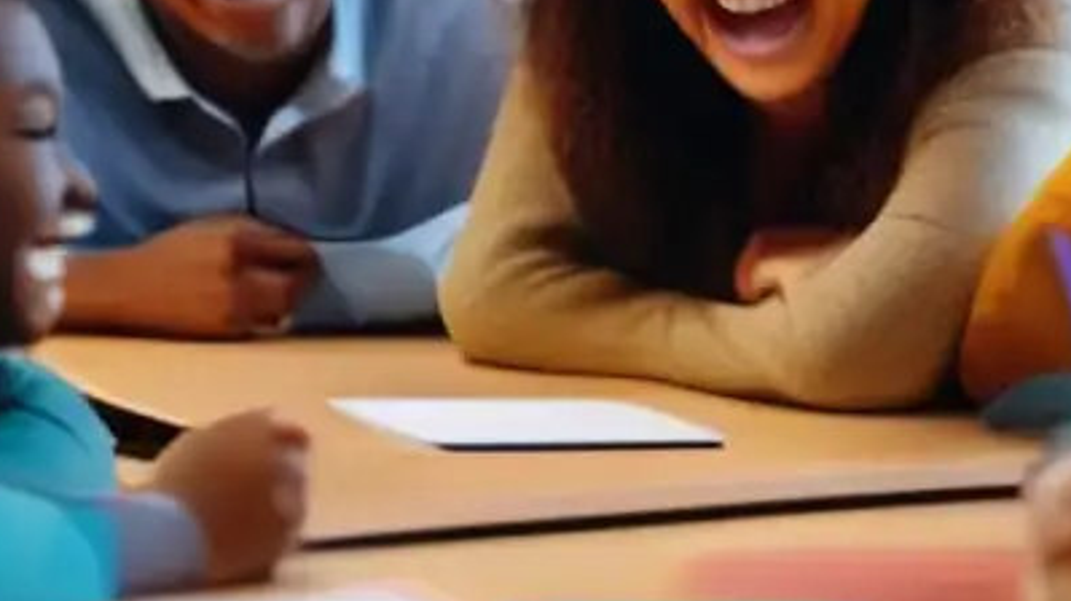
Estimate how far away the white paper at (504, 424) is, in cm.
290.8
